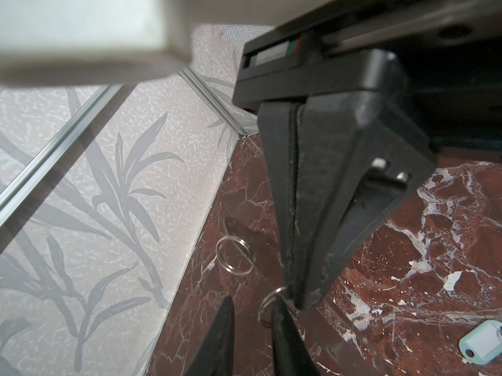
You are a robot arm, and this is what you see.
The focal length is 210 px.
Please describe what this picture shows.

A black gripper holds a small metal ring above a glossy reddish-brown marbled surface, beside a pale panel with a grey leaf pattern.

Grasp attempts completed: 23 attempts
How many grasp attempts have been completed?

A total of 23 grasp attempts have been completed.

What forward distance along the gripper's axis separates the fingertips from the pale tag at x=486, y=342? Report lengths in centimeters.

6.1

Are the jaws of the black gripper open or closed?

Closed or nearly closed

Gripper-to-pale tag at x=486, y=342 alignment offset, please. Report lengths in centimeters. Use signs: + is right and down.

(23.9, 13.9)

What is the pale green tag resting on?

The pale green tag is resting on the reddish-brown marbled surface.

